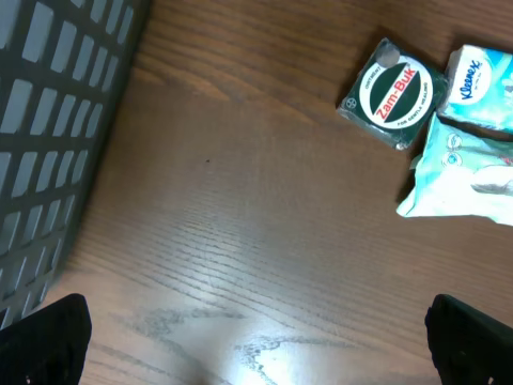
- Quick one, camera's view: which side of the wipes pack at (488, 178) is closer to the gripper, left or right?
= left
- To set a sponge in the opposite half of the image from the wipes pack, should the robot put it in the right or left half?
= left
